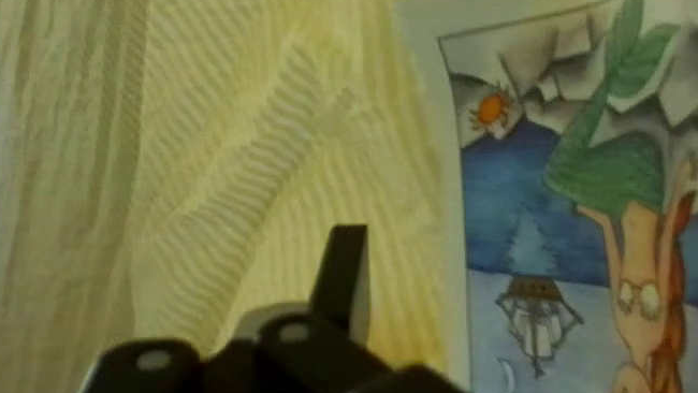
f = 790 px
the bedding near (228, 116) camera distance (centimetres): 39.7
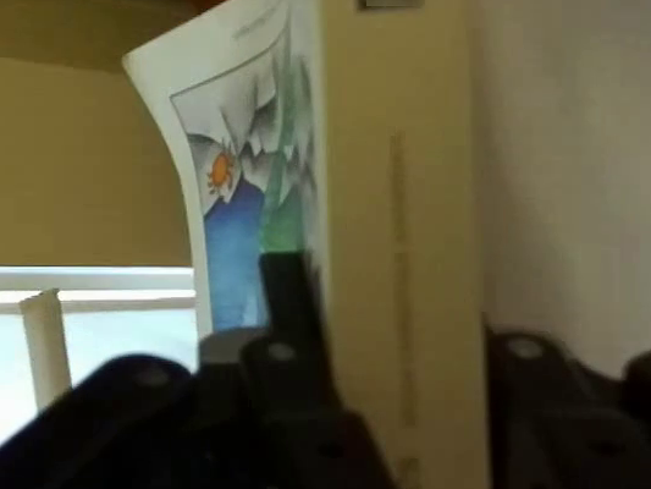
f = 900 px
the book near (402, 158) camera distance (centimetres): 12.0
